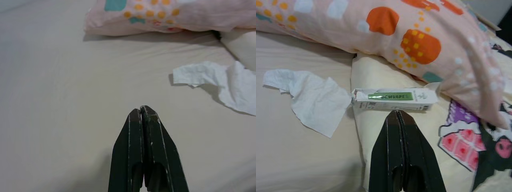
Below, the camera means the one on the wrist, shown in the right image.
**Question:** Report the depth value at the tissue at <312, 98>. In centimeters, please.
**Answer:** 29.6 centimeters

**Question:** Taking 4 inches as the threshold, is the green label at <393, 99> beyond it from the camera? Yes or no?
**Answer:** yes

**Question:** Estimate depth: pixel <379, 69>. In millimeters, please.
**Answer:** 335 millimeters

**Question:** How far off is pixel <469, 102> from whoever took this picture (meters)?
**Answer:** 0.315 meters

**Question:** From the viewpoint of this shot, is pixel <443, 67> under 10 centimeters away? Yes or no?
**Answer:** no

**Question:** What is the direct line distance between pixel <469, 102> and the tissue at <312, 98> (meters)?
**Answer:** 0.294 meters

